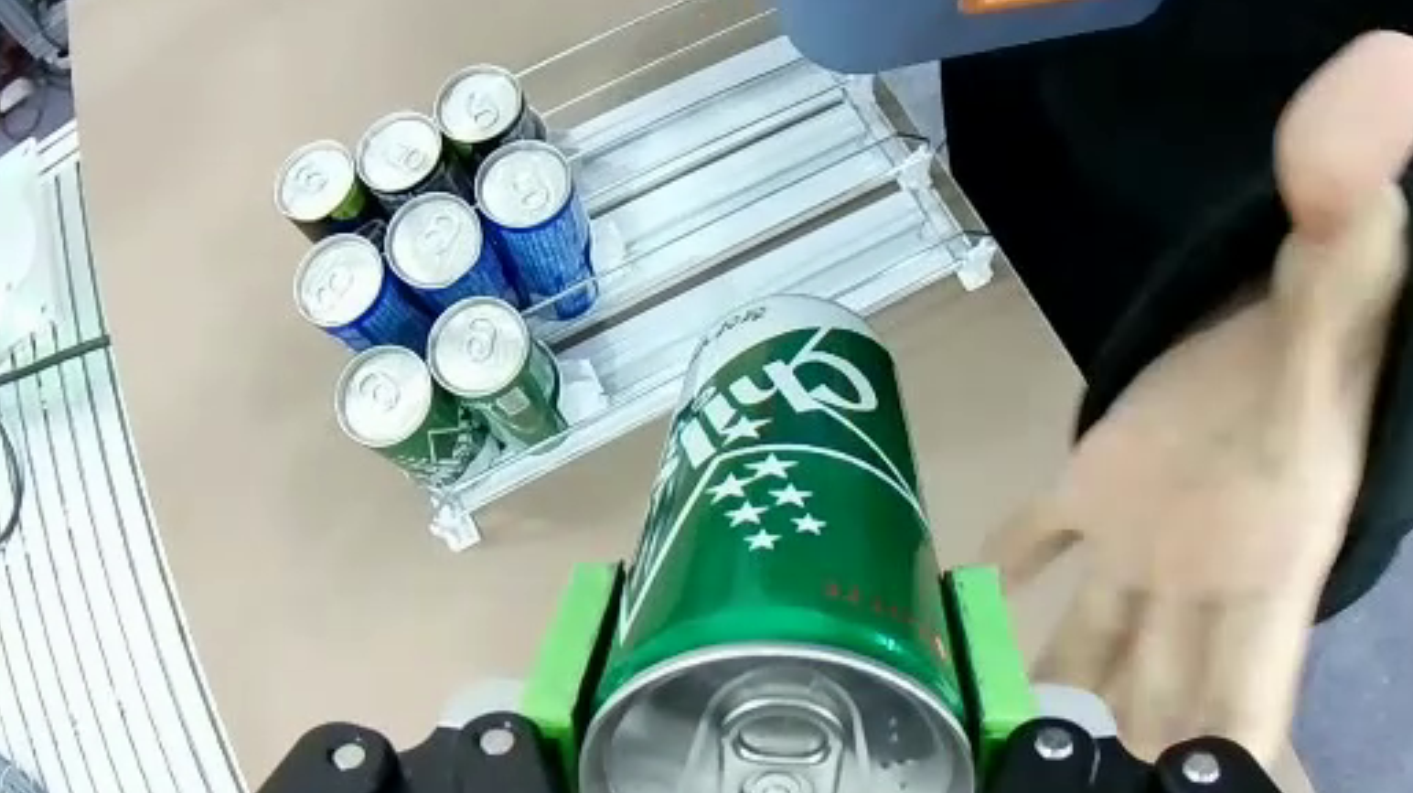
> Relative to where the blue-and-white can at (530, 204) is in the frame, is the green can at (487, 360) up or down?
down
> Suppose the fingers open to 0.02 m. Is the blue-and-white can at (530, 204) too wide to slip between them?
yes
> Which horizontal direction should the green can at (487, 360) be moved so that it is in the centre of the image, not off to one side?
right
